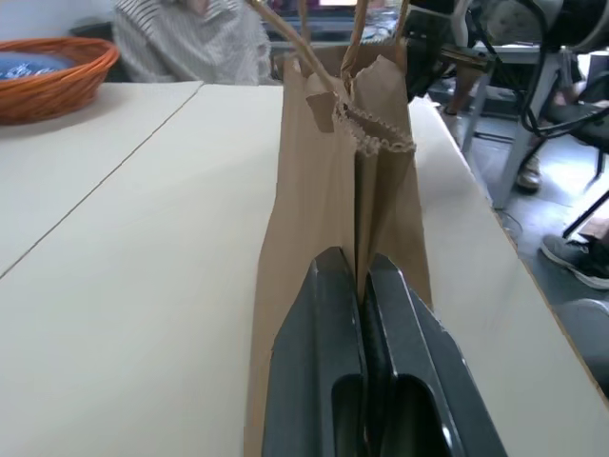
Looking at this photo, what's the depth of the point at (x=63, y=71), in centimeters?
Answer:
I'd say 53.1 cm.
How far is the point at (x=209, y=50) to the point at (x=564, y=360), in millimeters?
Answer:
Around 954 mm, point to point.
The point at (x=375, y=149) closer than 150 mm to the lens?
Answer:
Yes.
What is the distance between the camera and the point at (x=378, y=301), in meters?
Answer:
0.068 m or so.
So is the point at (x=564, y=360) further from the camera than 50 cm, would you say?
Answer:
No.
